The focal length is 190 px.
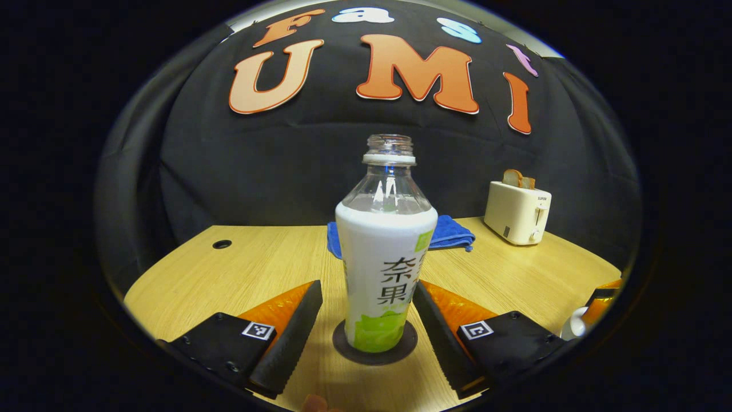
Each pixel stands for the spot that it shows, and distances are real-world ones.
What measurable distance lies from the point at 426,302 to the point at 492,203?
1.761ft

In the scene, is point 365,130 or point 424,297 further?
point 365,130

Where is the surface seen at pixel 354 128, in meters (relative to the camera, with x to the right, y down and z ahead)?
(-0.029, -0.241, 0.440)

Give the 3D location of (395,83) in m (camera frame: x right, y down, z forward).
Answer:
(0.086, -0.405, 0.399)

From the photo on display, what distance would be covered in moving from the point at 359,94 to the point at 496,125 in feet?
1.588

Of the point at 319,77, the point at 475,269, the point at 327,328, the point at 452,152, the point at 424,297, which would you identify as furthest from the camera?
the point at 452,152

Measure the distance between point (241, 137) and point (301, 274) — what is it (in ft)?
1.453

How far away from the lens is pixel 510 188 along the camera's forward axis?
1.247ft

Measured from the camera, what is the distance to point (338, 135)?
1.445 ft

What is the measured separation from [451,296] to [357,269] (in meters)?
0.075

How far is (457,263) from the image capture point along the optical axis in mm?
306

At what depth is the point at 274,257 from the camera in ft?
1.084

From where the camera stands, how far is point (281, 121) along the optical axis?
0.399m

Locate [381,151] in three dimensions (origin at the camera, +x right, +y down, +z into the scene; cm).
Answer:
(0.9, -3.5, 9.5)

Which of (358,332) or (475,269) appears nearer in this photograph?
(358,332)

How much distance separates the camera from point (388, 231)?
8.2cm

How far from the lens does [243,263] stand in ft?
0.942

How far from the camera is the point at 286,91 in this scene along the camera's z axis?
0.369 meters

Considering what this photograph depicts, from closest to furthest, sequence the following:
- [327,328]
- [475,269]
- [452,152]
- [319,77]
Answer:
[327,328]
[475,269]
[319,77]
[452,152]

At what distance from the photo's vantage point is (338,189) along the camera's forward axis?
49.0 centimetres

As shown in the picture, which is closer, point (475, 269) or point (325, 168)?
point (475, 269)

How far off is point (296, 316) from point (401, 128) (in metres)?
0.510

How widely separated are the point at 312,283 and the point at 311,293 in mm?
17
